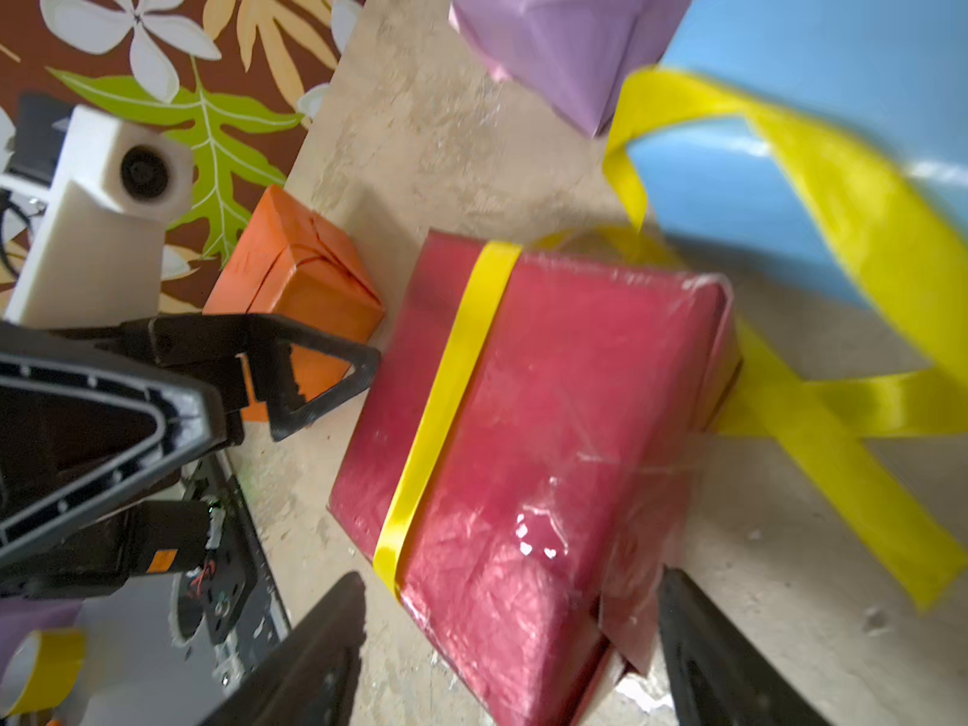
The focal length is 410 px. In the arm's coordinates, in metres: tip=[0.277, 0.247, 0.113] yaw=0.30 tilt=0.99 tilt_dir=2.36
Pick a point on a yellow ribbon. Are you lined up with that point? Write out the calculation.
Yellow ribbon: pixel (497, 255)
Going straight down, the gripper lands at: (558, 584)
Error right in the image ≈ -0.020 m
Error up in the image ≈ 0.105 m
Image right, in the arm's axes = (cos(yaw), sin(yaw)) = (cos(0.30), sin(0.30)) = (0.955, 0.296)
Image up, in the arm's axes = (-sin(yaw), cos(yaw)) = (-0.296, 0.955)
Move = error right × image right + error up × image up = -0.020 × (0.955, 0.296) + 0.105 × (-0.296, 0.955) = (-0.050, 0.094) m
New position = tip + move = (0.277, 0.247) + (-0.050, 0.094) = (0.227, 0.341) m
Length of the move = √((-0.050)² + 0.094²) = 0.106 m
Lined up (within 0.02 m)? 0.106 ≥ 0.02, so no
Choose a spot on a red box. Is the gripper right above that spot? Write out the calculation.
Red box: pixel (546, 533)
Going straight down, the gripper lands at: (558, 584)
Error right in the image ≈ -0.004 m
Error up in the image ≈ 0.012 m
Image right, in the arm's axes = (cos(yaw), sin(yaw)) = (cos(0.30), sin(0.30)) = (0.955, 0.296)
Image up, in the arm's axes = (-sin(yaw), cos(yaw)) = (-0.296, 0.955)
Move = error right × image right + error up × image up = -0.004 × (0.955, 0.296) + 0.012 × (-0.296, 0.955) = (-0.007, 0.010) m
New position = tip + move = (0.277, 0.247) + (-0.007, 0.010) = (0.270, 0.257) m
Length of the move = √((-0.007)² + 0.010²) = 0.012 m
Lined up (within 0.02 m)? 0.012 < 0.02, so yes
